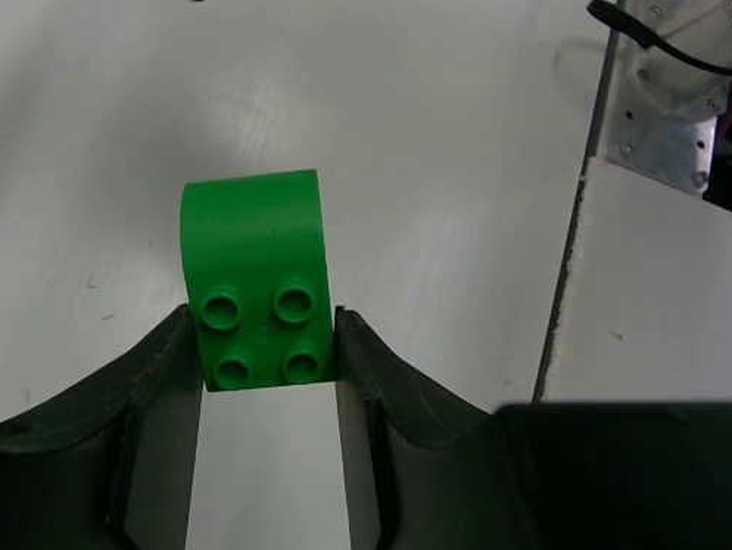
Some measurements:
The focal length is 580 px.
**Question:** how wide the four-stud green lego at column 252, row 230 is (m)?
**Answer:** About 0.030 meters

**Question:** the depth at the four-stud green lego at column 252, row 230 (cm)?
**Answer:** About 12.4 centimeters

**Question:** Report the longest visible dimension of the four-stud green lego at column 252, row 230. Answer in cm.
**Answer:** About 4.8 centimeters

